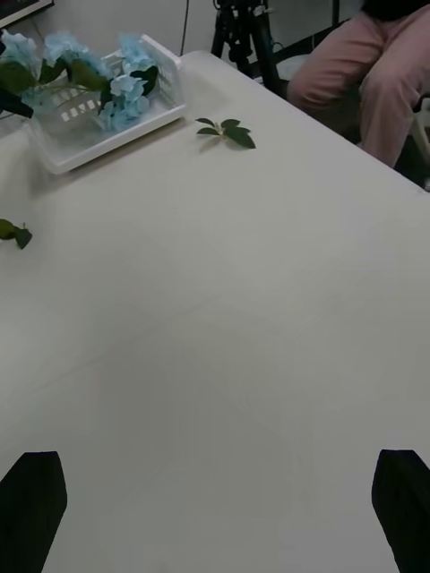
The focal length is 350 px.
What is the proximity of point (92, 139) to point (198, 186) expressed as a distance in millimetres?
376

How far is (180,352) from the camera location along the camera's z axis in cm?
46.7

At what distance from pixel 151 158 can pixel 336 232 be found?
450 mm

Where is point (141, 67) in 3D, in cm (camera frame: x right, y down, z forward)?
(-15.8, -50.8, 80.5)

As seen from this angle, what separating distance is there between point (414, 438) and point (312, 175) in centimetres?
43.9

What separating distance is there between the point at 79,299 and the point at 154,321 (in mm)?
149

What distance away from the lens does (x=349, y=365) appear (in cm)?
40.5

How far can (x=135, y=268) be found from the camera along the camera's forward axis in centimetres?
58.0

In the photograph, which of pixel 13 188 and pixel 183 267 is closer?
pixel 183 267

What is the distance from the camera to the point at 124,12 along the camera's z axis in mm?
2034

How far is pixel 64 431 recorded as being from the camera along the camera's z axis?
0.44 meters

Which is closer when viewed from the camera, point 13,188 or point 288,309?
point 288,309

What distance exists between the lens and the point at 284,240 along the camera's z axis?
1.774 feet

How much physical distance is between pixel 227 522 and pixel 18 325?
1.420 ft

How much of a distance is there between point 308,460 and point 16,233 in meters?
0.67

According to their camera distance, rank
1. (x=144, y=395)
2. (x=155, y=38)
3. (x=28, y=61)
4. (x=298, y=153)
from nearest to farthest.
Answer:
(x=144, y=395) < (x=298, y=153) < (x=28, y=61) < (x=155, y=38)

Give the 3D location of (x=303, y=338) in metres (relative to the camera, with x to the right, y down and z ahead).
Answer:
(0.115, 0.064, 0.438)

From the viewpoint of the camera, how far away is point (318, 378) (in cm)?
40.5

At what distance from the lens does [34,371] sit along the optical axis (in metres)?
0.51

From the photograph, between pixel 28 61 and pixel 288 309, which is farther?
pixel 28 61

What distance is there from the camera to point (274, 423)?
0.39 metres

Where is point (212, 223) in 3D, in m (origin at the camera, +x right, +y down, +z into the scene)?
(0.004, -0.110, 0.601)

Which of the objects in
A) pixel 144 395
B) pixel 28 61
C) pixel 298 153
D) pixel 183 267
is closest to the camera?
pixel 144 395
